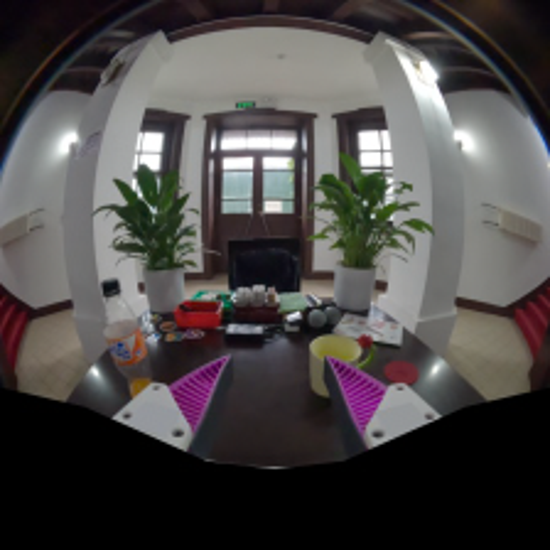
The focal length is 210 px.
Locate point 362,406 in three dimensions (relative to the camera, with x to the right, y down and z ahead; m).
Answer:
(0.041, 0.063, 0.082)

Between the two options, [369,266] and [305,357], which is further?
[369,266]

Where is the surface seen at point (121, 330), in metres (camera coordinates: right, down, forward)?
(-0.201, 0.073, 0.217)

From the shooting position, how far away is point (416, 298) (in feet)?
3.853

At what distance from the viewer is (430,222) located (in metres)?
0.996

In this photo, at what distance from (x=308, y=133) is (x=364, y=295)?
3.351 metres

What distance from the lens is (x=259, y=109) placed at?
281.7cm

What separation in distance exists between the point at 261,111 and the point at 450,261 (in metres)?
3.485

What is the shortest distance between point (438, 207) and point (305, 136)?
2.919 metres

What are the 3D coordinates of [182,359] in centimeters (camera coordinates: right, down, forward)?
(-22.2, 20.4, 44.5)

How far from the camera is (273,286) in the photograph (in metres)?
1.149

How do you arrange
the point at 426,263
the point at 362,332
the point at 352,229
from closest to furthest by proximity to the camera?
1. the point at 362,332
2. the point at 352,229
3. the point at 426,263

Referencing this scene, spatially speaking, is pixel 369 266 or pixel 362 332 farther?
pixel 369 266

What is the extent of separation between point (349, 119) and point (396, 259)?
2864 mm

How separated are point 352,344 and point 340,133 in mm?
3668

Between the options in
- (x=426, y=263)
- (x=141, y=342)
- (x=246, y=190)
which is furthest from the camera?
(x=246, y=190)

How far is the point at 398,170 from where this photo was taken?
3.952ft

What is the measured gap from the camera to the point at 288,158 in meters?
3.467

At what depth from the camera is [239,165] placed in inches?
138.14

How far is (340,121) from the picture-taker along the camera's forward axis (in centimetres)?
283.8

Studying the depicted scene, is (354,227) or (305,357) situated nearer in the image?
(305,357)

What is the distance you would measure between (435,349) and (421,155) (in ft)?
4.503

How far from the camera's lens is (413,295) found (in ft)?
3.943
